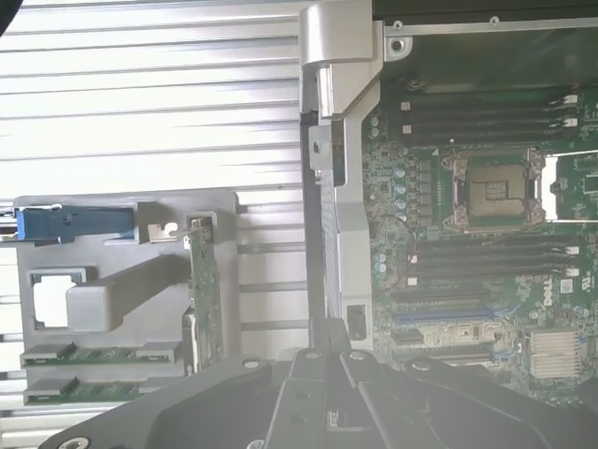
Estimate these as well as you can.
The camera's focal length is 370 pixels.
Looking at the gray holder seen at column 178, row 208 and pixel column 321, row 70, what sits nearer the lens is pixel column 321, row 70.
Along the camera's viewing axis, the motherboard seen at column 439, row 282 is 35cm out.
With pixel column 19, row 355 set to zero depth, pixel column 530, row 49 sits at -10cm.
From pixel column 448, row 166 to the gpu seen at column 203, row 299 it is 25cm.
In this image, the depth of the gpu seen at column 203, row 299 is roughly 30cm.
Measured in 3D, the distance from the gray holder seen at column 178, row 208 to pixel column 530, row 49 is 31cm.
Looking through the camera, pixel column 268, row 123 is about 36cm away.
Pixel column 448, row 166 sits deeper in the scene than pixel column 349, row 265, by 14cm.
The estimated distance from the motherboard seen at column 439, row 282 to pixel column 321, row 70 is 24cm.
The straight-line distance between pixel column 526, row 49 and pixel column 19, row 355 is 49cm.
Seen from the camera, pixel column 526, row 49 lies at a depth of 24cm.
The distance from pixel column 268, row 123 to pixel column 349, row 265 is 21cm.
